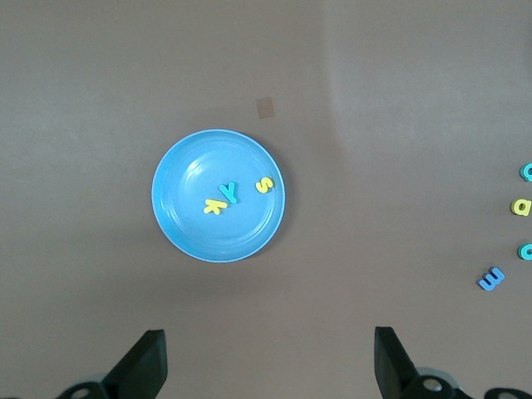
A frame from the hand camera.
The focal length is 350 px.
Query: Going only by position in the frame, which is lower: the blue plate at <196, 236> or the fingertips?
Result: The fingertips
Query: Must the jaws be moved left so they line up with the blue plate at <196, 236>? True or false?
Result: True
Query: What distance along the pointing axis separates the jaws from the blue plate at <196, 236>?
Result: 15.0 inches
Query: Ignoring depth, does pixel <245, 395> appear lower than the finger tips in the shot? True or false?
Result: True
